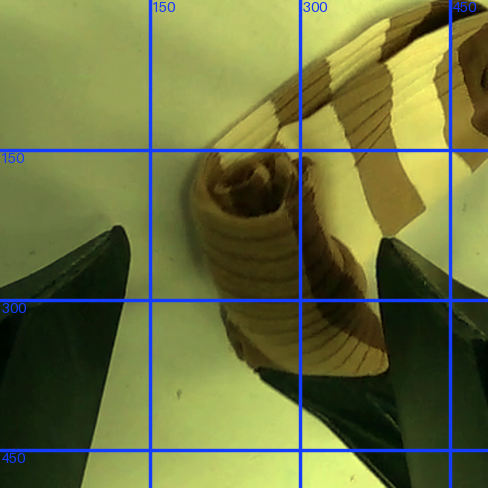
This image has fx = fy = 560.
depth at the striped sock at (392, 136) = 0.202 m.
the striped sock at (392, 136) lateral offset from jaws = Right by 0.048 m.
